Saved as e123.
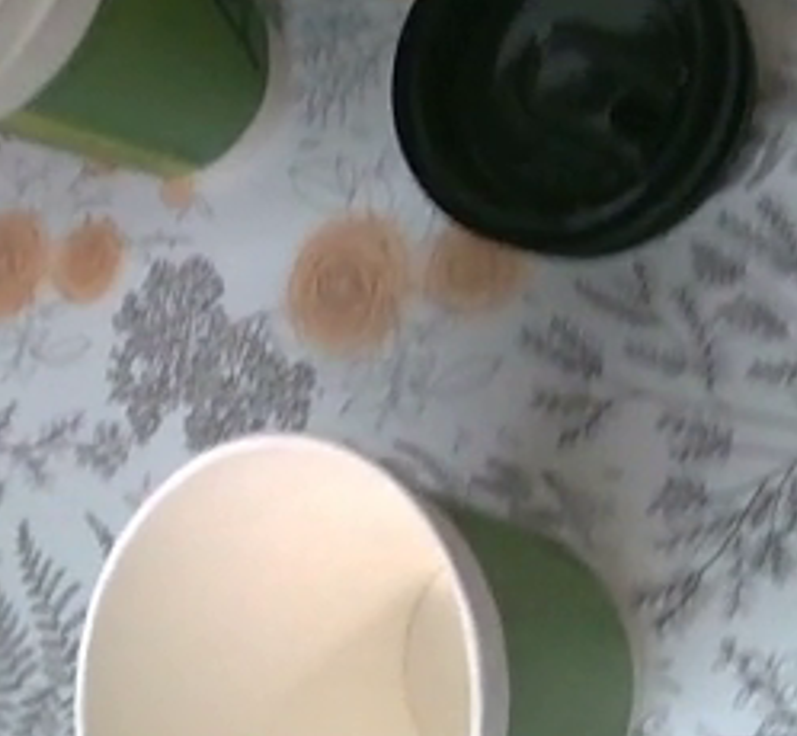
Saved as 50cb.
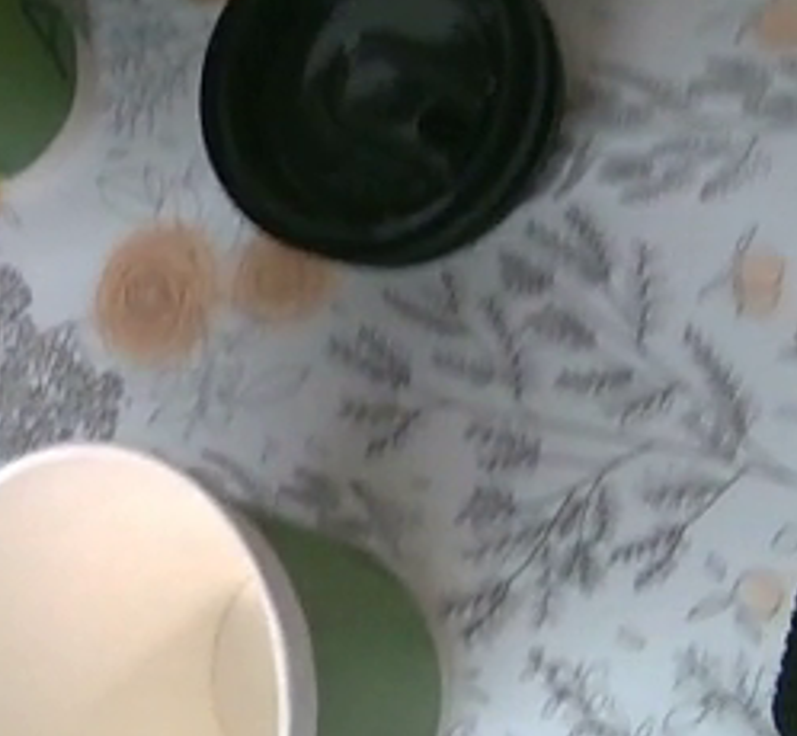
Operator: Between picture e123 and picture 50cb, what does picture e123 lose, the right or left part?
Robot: Right.
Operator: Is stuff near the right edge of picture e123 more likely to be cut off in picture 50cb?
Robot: No.
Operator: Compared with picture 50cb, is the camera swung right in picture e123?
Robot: No.
